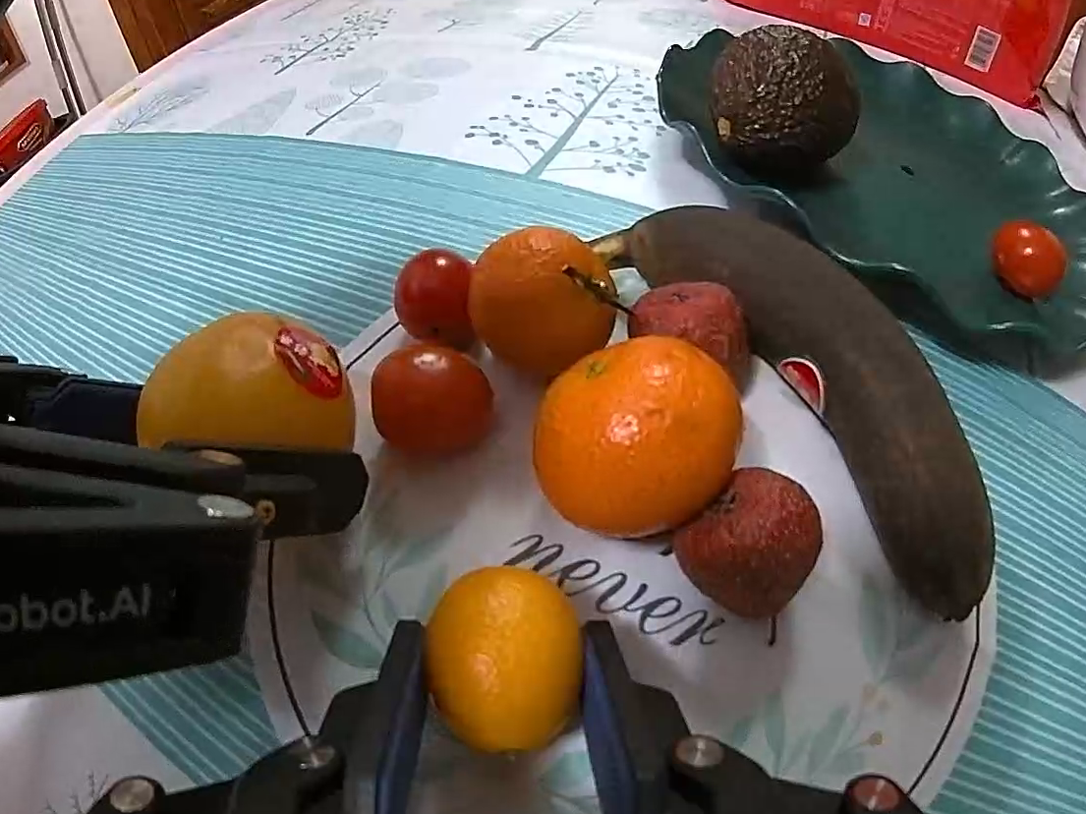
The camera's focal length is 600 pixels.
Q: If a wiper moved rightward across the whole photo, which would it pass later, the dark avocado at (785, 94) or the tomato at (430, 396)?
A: The dark avocado.
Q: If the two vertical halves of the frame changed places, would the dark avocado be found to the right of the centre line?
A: No.
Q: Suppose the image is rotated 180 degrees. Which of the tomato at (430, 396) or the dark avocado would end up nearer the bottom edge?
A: The dark avocado.
